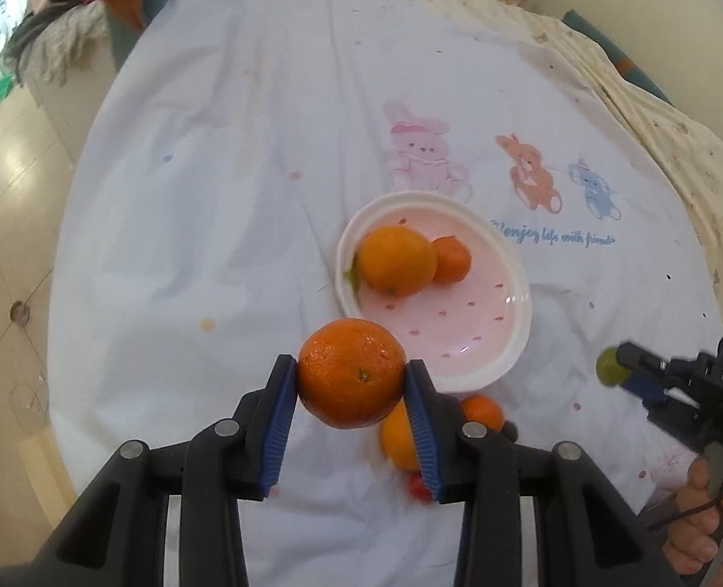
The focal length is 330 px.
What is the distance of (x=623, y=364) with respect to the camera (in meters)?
0.169

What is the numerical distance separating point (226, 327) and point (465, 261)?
0.702ft

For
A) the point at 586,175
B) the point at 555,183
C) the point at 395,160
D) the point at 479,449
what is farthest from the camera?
the point at 586,175

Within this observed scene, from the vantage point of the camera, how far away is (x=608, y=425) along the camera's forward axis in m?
0.285

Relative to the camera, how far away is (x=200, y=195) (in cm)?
25.5

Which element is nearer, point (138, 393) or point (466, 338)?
point (138, 393)

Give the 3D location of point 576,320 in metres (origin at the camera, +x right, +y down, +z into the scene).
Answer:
(0.257, 0.034, 0.330)

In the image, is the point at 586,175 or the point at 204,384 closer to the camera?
the point at 204,384

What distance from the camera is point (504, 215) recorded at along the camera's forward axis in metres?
0.362

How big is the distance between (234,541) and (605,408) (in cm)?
41.4

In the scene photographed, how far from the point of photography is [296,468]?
0.201 metres

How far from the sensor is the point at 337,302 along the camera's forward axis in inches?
10.32

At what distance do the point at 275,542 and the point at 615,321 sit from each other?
1.498ft

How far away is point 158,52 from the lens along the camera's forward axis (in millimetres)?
235

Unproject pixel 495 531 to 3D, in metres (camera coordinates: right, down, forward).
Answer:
(0.026, 0.046, 0.046)

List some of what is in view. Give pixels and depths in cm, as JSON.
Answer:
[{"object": "white cloth", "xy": [219, 219], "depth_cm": 25.1}, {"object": "pink plate", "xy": [480, 336], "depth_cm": 30.0}, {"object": "small mandarin", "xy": [449, 260], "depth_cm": 29.1}, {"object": "larger orange fruit", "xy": [396, 260], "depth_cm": 25.0}]

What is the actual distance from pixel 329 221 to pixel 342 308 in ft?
0.283

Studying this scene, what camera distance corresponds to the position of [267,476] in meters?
0.069
